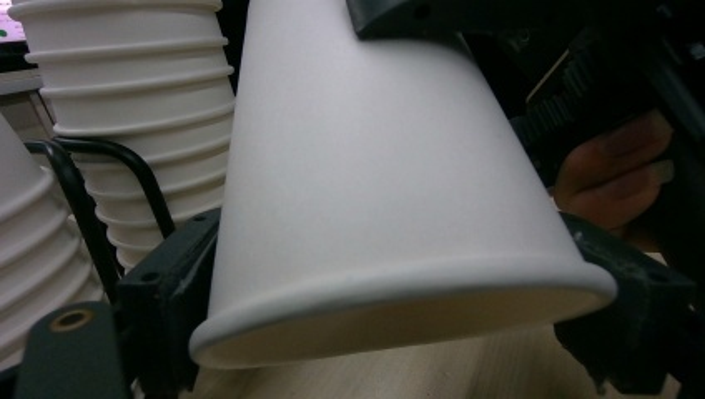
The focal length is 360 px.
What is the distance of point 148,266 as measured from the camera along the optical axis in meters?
0.07

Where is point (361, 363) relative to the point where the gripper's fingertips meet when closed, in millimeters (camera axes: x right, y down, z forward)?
(-5, 82, 82)

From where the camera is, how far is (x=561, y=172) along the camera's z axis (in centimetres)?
13.7

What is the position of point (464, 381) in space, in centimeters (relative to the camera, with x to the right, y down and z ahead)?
(5.7, 9.2, 18.0)

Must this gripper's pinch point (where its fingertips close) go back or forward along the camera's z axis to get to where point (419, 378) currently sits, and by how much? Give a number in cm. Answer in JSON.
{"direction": "forward", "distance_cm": 7.1}

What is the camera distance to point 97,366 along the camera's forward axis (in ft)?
0.17

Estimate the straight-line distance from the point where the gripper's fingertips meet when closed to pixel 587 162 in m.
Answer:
0.08

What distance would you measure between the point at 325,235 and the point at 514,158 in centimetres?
3.6

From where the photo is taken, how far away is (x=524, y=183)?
0.198 feet

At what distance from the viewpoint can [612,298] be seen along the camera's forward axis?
0.199 feet

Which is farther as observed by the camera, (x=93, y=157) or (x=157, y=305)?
(x=93, y=157)

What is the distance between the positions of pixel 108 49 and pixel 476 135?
0.15 m

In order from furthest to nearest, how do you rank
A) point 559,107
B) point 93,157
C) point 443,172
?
point 93,157 > point 559,107 > point 443,172

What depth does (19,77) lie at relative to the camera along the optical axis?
115.8 cm

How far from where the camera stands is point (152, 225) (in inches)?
6.64

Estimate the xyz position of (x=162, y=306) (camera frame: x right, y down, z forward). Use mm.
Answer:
(-33, 19, 62)

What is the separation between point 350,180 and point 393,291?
1.8 cm

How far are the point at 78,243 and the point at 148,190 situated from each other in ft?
0.11

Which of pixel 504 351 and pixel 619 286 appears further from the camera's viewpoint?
pixel 504 351

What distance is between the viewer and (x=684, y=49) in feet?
0.31

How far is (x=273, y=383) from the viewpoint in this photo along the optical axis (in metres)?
0.19

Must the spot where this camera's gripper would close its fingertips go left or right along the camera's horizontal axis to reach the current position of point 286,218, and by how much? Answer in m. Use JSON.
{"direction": "left", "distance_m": 0.021}

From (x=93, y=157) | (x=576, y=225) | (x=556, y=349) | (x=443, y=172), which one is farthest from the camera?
(x=556, y=349)

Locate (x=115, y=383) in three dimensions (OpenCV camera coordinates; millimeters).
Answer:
(-32, 25, 48)

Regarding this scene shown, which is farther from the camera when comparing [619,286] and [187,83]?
[187,83]

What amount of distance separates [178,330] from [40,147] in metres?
0.13
